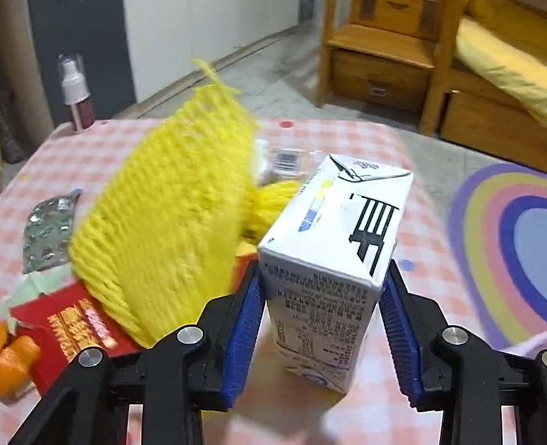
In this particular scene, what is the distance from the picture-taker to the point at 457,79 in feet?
3.234

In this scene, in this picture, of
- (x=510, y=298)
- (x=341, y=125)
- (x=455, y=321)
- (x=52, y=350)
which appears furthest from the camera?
(x=510, y=298)

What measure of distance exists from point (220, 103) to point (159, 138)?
1.88 inches

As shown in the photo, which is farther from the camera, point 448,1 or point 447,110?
point 447,110

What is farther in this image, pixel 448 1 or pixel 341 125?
pixel 448 1

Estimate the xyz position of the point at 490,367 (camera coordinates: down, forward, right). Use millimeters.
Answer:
(35, 62, 47)

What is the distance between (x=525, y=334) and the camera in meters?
0.589

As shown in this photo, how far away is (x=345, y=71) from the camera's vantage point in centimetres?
128.0

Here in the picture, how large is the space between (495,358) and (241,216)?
140 mm

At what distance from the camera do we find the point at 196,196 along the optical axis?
0.580 ft

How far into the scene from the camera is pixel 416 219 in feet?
0.905

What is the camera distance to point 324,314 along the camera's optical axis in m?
0.115

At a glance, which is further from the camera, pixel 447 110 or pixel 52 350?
pixel 447 110

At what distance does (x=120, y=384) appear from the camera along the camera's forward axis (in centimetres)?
7.2

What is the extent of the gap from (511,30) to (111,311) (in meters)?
2.166

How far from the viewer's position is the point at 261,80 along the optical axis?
155.0cm

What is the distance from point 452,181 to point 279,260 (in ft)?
3.438

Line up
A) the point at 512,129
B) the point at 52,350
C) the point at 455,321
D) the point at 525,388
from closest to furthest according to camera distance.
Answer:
the point at 525,388 < the point at 52,350 < the point at 455,321 < the point at 512,129

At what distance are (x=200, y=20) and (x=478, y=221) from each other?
140.1 centimetres

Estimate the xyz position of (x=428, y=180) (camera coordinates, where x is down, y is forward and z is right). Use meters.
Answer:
(-0.126, 0.985, 0.481)

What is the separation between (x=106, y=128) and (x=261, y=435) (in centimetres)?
37.8

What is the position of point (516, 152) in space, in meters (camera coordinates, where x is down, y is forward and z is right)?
(-0.244, 1.020, 0.894)

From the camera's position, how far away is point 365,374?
0.178 meters
